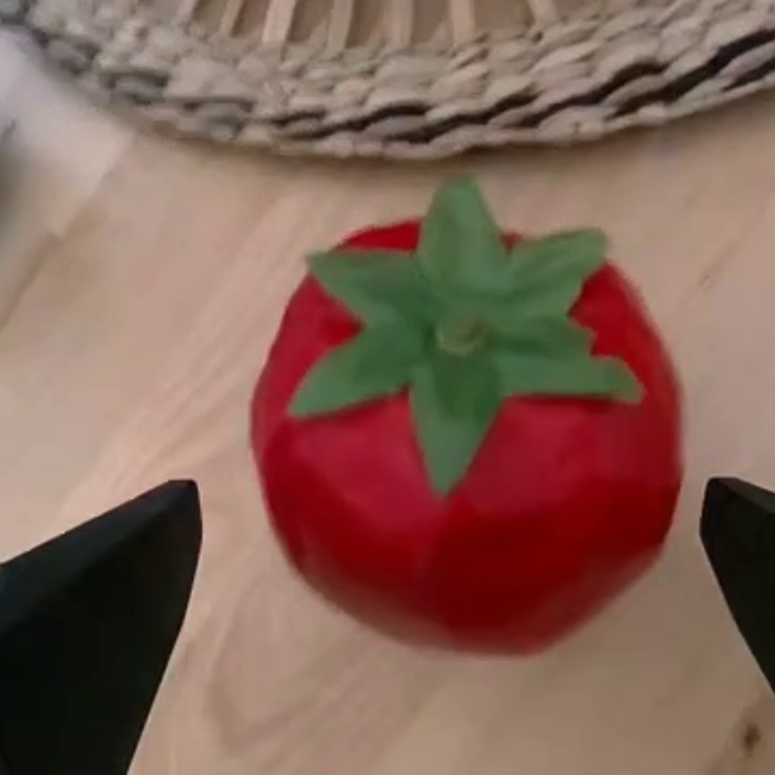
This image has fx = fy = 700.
Q1. Relative move from jaws to the green calyx @ (463,440), in inches?
A1. 0.0 to the right / 0.8 up / 0.7 back

